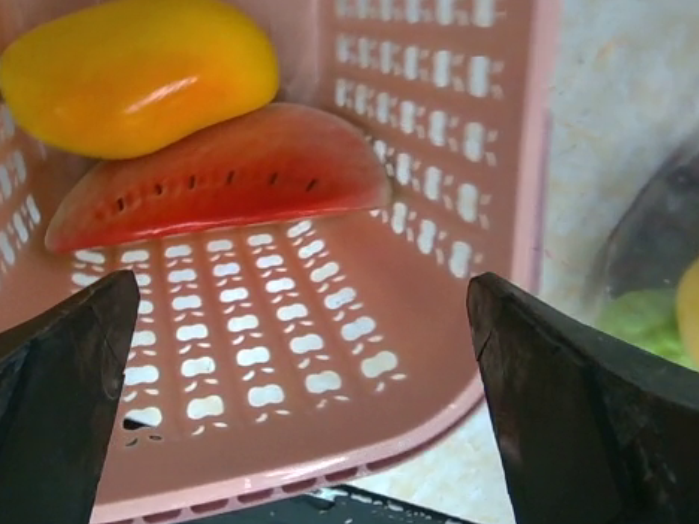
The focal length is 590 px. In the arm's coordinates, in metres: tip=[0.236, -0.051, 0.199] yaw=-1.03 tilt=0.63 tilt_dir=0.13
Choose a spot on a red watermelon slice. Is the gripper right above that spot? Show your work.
Red watermelon slice: at (218, 175)
Spot straight below the gripper: (234, 185)
Offset right in the image ≈ -0.005 m
Offset up in the image ≈ 0.003 m
Image right, in the arm's axes = (cos(yaw), sin(yaw)) = (cos(-1.03), sin(-1.03)) = (0.515, -0.857)
Image up, in the arm's axes = (-sin(yaw), cos(yaw)) = (0.857, 0.515)
Move = offset right × image right + offset up × image up = -0.005 × (0.515, -0.857) + 0.003 × (0.857, 0.515) = (0.000, 0.006) m
New position = tip + move = (0.236, -0.051) + (0.000, 0.006) = (0.236, -0.045) m
Distance to move = √(0.000² + 0.006²) = 0.006 m
Lined up (within 0.02 m)? 0.006 < 0.02, so yes
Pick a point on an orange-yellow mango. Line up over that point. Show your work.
Orange-yellow mango: at (136, 73)
Spot straight below the gripper: (234, 185)
Offset right in the image ≈ -0.037 m
Offset up in the image ≈ 0.048 m
Image right, in the arm's axes = (cos(yaw), sin(yaw)) = (cos(-1.03), sin(-1.03)) = (0.515, -0.857)
Image up, in the arm's axes = (-sin(yaw), cos(yaw)) = (0.857, 0.515)
Move = offset right × image right + offset up × image up = -0.037 × (0.515, -0.857) + 0.048 × (0.857, 0.515) = (0.022, 0.056) m
New position = tip + move = (0.236, -0.051) + (0.022, 0.056) = (0.258, 0.005) m
Distance to move = √(0.022² + 0.056²) = 0.060 m
Lined up before the move (within 0.02 m)? 0.060 ≥ 0.02, so no
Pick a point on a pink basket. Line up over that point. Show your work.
Pink basket: at (457, 153)
Spot straight below the gripper: (234, 185)
Offset right in the image ≈ 0.073 m
Offset up in the image ≈ 0.020 m
Image right, in the arm's axes = (cos(yaw), sin(yaw)) = (cos(-1.03), sin(-1.03)) = (0.515, -0.857)
Image up, in the arm's axes = (-sin(yaw), cos(yaw)) = (0.857, 0.515)
Move = offset right × image right + offset up × image up = 0.073 × (0.515, -0.857) + 0.020 × (0.857, 0.515) = (0.055, -0.052) m
New position = tip + move = (0.236, -0.051) + (0.055, -0.052) = (0.291, -0.103) m
Distance to move = √(0.055² + (-0.052)²) = 0.076 m
Lined up before the move (within 0.02 m)? 0.076 ≥ 0.02, so no
